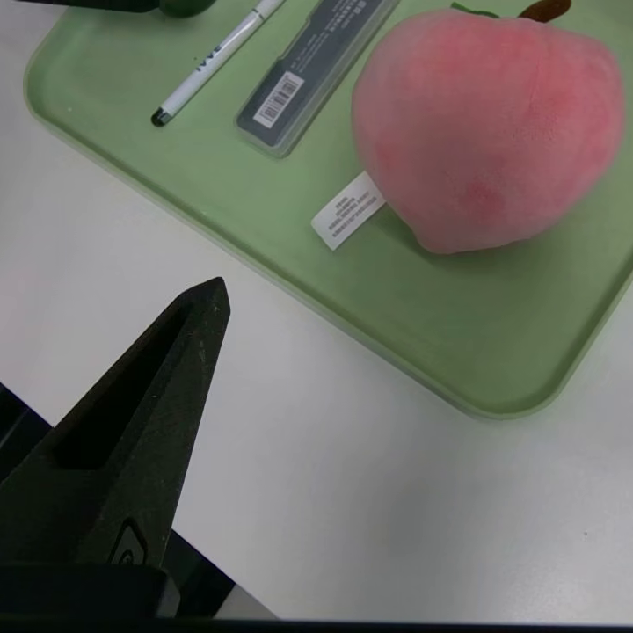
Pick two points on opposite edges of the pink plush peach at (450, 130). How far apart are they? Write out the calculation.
Real size: about 12.0 cm
Opposite edges: (353, 130), (622, 130)
Size in pixels = 622 - 353 = 269 px
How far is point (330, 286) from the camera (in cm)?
31.4
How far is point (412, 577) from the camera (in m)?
0.284
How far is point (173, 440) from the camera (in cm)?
9.1
